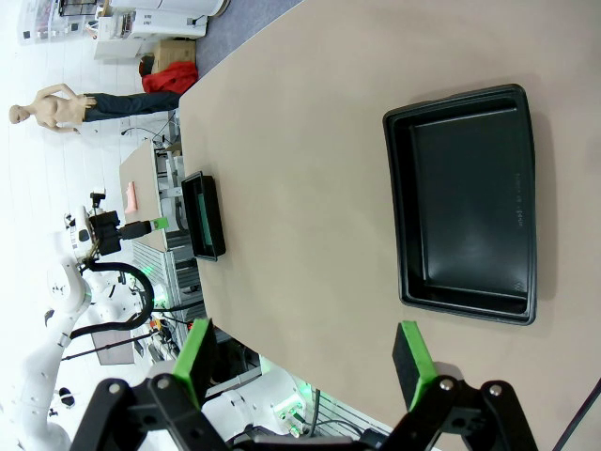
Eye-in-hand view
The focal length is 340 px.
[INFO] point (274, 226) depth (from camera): 0.5 m
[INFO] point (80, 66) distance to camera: 2.5 m
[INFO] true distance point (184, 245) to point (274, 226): 1.5 m
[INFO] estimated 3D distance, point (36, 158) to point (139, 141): 1.1 m
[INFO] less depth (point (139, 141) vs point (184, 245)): point (184, 245)
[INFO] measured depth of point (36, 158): 2.3 m
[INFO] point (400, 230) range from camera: 0.3 m
